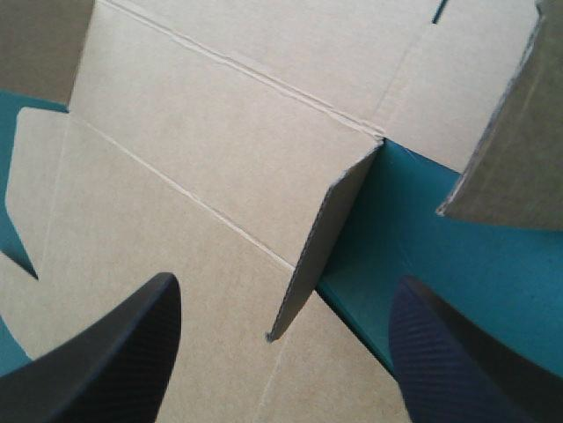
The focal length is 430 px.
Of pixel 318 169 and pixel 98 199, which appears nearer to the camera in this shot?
pixel 318 169

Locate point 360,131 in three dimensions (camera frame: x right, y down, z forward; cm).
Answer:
(4.5, -3.3, 24.2)

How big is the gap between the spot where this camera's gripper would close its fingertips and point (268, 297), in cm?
17.2

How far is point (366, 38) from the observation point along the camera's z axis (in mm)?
237

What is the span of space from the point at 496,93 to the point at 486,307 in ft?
0.334

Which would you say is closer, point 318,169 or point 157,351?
point 157,351

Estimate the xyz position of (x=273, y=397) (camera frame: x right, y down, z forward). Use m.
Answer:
(-0.005, 0.139, 0.296)

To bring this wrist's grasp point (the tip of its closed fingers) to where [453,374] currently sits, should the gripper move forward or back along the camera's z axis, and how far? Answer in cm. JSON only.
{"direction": "back", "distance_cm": 4.0}

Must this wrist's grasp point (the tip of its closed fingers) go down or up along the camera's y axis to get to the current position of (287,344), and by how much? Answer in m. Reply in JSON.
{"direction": "down", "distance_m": 0.067}

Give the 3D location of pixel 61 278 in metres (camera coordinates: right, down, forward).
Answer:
(-0.218, 0.087, 0.437)

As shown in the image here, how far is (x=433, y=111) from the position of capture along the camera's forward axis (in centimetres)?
21.9

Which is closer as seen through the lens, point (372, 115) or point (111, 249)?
point (372, 115)

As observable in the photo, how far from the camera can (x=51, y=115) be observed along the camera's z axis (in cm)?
41.9

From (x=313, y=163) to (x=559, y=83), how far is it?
0.490 feet

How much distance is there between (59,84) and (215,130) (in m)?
0.173

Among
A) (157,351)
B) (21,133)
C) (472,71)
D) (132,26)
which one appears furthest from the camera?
(21,133)

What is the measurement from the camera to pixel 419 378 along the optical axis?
0.100 m

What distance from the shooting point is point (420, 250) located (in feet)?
0.749

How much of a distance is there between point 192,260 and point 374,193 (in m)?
0.157

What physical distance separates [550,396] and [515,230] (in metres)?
0.152

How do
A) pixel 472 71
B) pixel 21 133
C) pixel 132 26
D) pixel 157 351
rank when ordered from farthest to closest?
pixel 21 133 > pixel 132 26 > pixel 472 71 > pixel 157 351

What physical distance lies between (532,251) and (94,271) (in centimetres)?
35.4

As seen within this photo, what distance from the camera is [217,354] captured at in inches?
12.72

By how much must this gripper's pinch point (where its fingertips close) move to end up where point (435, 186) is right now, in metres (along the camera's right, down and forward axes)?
(0.077, -0.034, 0.099)

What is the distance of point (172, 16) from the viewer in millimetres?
320

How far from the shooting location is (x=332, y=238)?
238 mm

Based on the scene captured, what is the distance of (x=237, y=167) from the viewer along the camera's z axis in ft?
0.970
